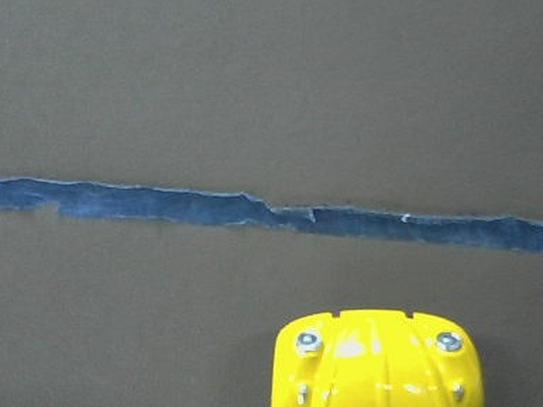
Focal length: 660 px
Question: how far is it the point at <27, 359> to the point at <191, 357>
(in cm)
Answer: 4.3 centimetres

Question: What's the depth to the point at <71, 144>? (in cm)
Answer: 18.0 centimetres

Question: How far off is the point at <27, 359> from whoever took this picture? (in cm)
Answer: 18.2 centimetres

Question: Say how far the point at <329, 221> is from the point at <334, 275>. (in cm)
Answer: 1.5 centimetres

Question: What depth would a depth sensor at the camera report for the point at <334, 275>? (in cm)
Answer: 17.9 centimetres

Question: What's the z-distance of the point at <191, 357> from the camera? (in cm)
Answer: 18.1 centimetres

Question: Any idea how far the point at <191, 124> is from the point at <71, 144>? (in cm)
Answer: 3.2 centimetres

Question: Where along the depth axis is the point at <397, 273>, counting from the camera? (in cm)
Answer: 17.9 centimetres

